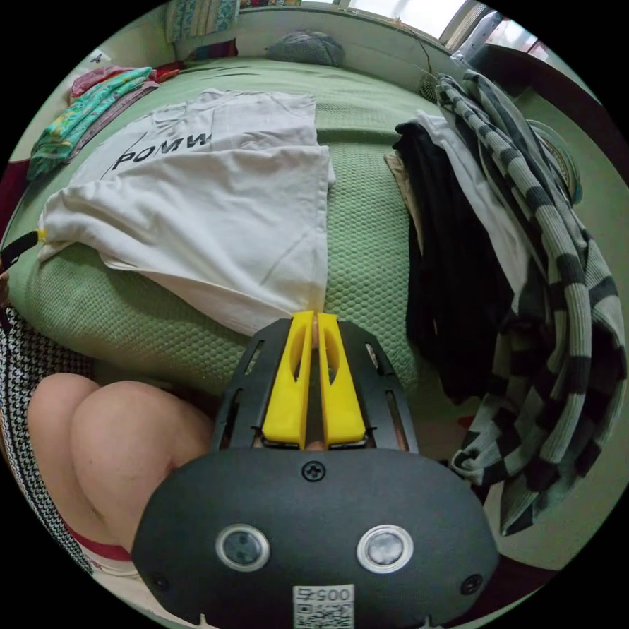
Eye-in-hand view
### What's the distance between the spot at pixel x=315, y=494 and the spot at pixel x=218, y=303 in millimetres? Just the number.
136

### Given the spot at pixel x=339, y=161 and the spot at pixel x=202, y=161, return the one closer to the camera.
spot at pixel x=202, y=161

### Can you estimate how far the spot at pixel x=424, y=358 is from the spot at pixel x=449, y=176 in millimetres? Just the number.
160

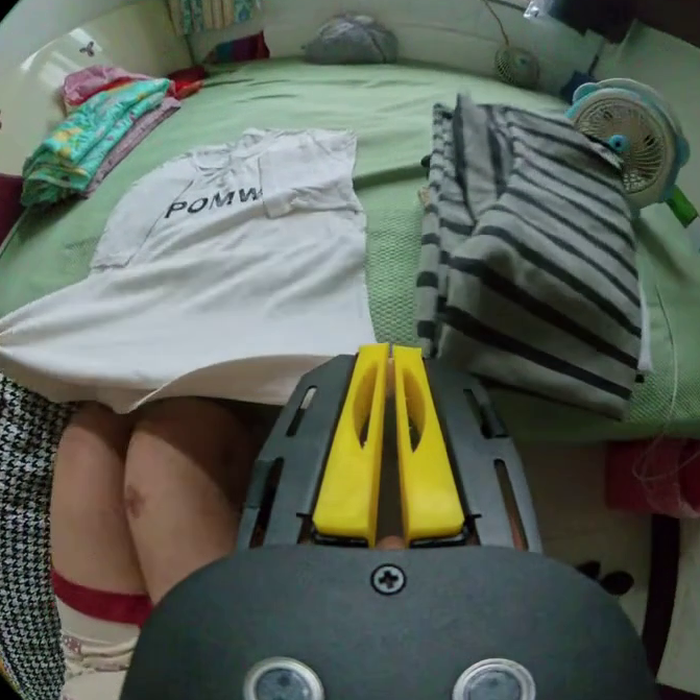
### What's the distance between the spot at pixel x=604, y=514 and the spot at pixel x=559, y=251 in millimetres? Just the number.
837

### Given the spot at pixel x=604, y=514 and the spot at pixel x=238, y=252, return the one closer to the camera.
spot at pixel x=238, y=252

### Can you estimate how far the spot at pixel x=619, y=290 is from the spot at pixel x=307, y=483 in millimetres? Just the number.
292

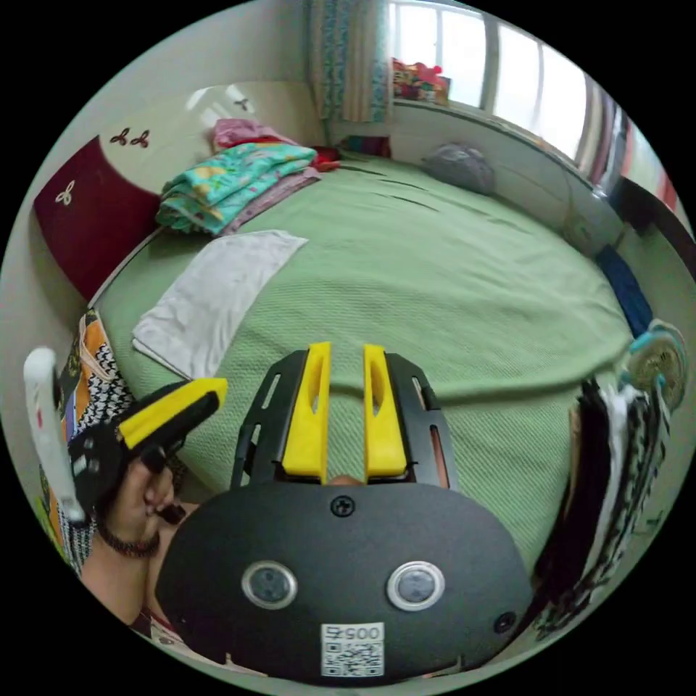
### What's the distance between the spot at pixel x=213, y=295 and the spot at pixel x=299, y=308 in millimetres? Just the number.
183

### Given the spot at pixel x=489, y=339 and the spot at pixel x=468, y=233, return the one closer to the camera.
spot at pixel x=489, y=339

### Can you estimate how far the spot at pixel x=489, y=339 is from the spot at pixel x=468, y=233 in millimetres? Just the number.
346

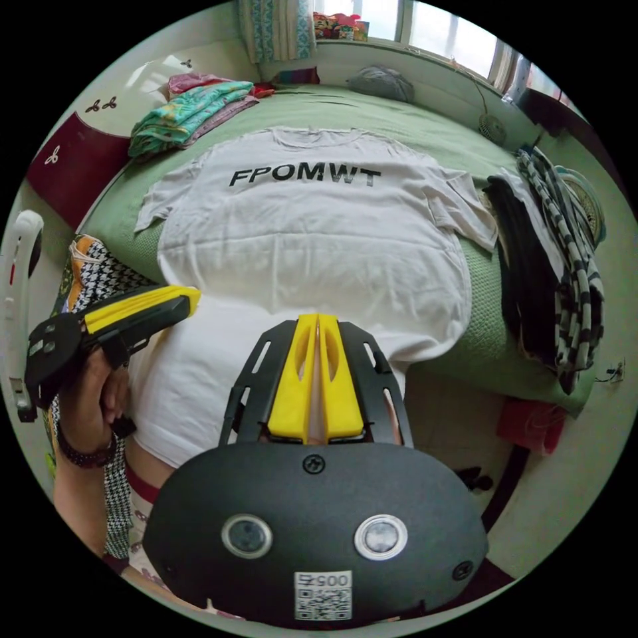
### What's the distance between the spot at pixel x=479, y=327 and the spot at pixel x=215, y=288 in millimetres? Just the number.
359

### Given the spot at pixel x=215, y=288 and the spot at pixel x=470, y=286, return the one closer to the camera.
spot at pixel x=470, y=286

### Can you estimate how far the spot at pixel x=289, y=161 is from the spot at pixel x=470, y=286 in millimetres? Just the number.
341

